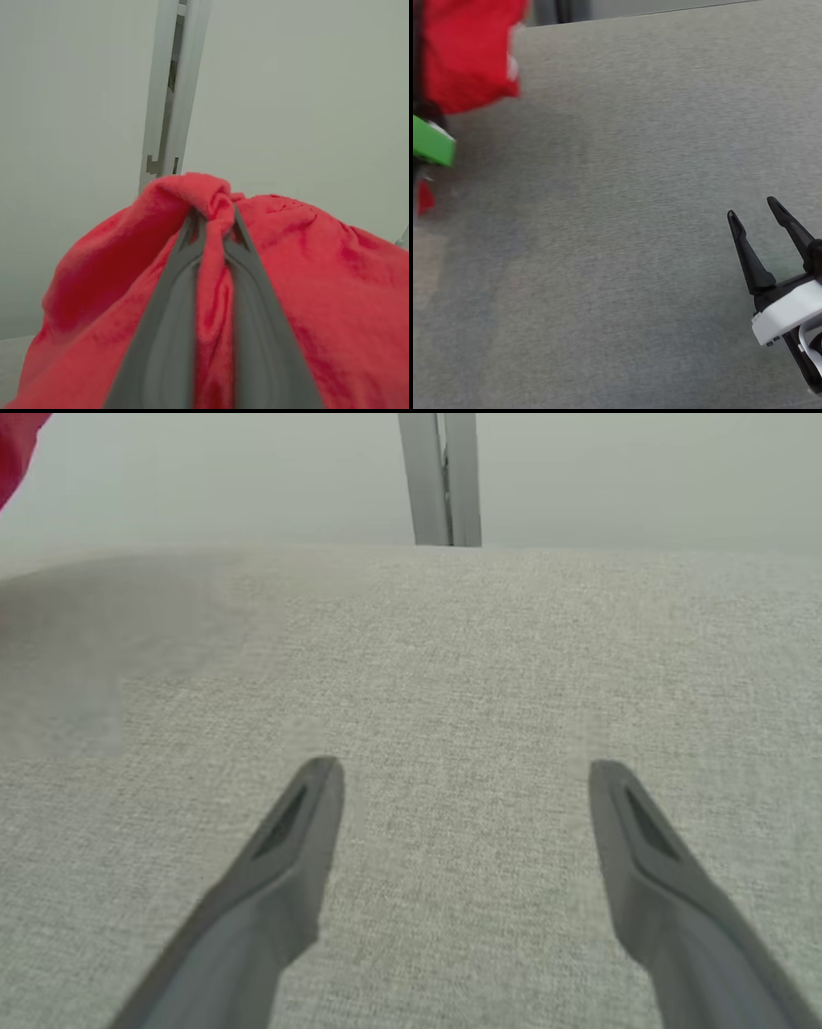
### Please tell me the depth of the spot at pixel (543, 630) as seen from the camera. Give it in mm. No need to be exact.
274 mm.

### distance from camera to the spot at pixel (3, 906) (mm)? No need to be exact.
The spot at pixel (3, 906) sits about 191 mm away.

### In this image, which is closer: the spot at pixel (10, 753) or the spot at pixel (777, 719)?
I'd say the spot at pixel (777, 719).

### What's the distance to the spot at pixel (82, 664) from the camera position (mm)? No need to be exact.
It's roughly 293 mm from the lens.

### Camera distance of the spot at pixel (93, 692) (mm)? No need to be exact.
274 mm, roughly.

### Distance of the spot at pixel (327, 662) from the lens (mm)? No need to be exact.
About 270 mm from the camera.

### If I drew a straight line from the spot at pixel (82, 664) to the spot at pixel (93, 692), how long would it be (mm)? No need to be exact.
roughly 27 mm

